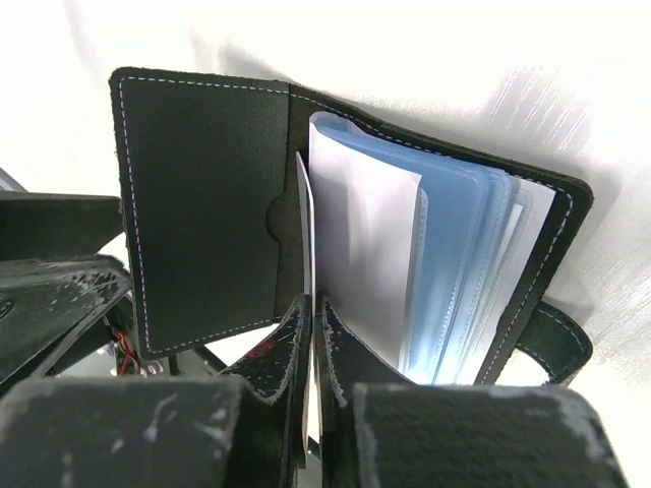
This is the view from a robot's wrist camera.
depth at pixel (504, 42) (metres)	0.097
pixel (47, 283) depth (metres)	0.129
pixel (648, 391) depth from viewpoint (metres)	0.115
